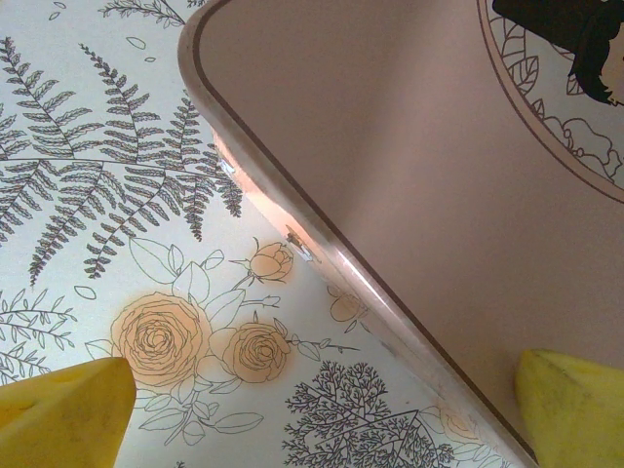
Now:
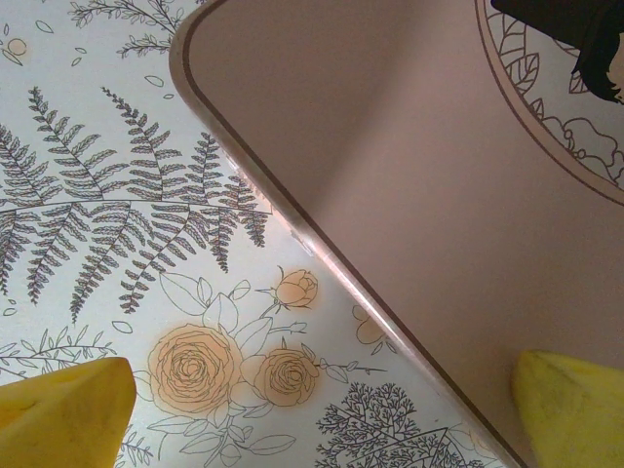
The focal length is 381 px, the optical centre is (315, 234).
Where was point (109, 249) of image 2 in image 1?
[77, 210]
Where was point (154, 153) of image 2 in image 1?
[131, 115]
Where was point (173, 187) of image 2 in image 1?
[149, 151]
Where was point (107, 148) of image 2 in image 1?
[82, 106]
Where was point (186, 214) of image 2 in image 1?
[161, 179]
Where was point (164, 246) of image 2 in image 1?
[136, 210]
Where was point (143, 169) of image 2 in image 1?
[119, 130]
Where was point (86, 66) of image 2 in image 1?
[64, 21]
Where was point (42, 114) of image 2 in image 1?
[13, 66]
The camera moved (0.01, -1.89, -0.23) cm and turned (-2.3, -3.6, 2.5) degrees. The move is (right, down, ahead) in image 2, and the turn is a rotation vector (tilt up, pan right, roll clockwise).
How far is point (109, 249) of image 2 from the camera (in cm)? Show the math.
In image 1: (77, 210)
Lens distortion: small
Without the rotation = (77, 210) rotated by (2.3, 3.6, -2.5) degrees = (107, 205)
Shift in y = 205 - 249 = -44 px
Pixels from centre = 205 - 234 = -29 px
Depth = (focal length * move down - pixels from centre * move ahead) / shift = (381 * (-1.89) - (-29) * (-0.23)) / (-44) = (-720.09 - 6.67) / (-44) = -726.76 / (-44) = 16.5 cm
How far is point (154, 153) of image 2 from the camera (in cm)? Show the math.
In image 1: (131, 115)
Lens distortion: small
Without the rotation = (131, 115) rotated by (2.3, 3.6, -2.5) degrees = (152, 109)
Shift in y = 109 - 153 = -44 px
Pixels from centre = 109 - 234 = -125 px
Depth = (focal length * move down - pixels from centre * move ahead) / shift = (381 * (-1.89) - (-125) * (-0.23)) / (-44) = (-720.09 - 28.75) / (-44) = -748.84 / (-44) = 17.0 cm
